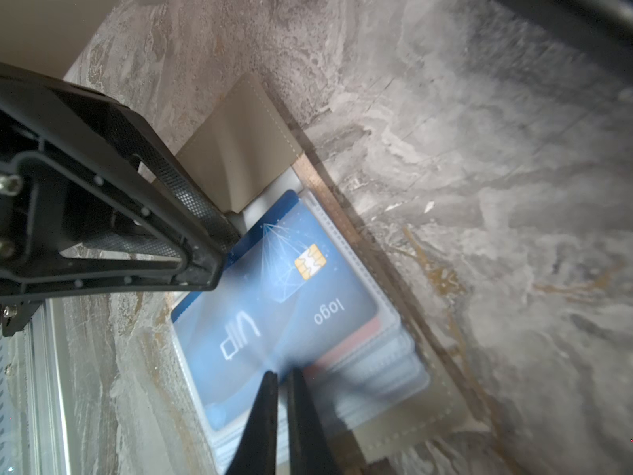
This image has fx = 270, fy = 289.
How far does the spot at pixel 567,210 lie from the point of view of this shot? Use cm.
8.3 centimetres, roughly.

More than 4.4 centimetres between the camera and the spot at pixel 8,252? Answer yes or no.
yes

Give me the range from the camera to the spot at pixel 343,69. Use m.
Estimated at 0.119 metres.

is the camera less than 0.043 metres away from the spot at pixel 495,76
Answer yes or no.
no

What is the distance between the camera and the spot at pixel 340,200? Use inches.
It's about 4.4 inches away.

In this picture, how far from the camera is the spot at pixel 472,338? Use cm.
Its depth is about 8.7 centimetres.

